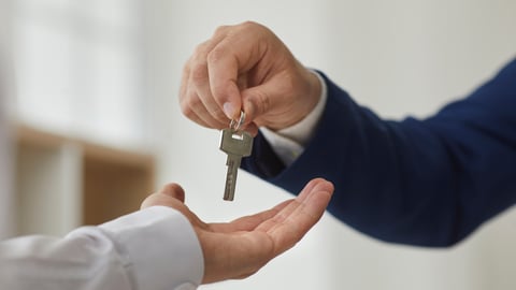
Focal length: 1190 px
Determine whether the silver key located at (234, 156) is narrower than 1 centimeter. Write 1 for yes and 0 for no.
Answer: 0
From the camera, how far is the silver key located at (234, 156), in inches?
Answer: 37.1 inches, roughly.
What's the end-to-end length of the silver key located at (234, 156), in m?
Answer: Somewhere around 0.056 meters.
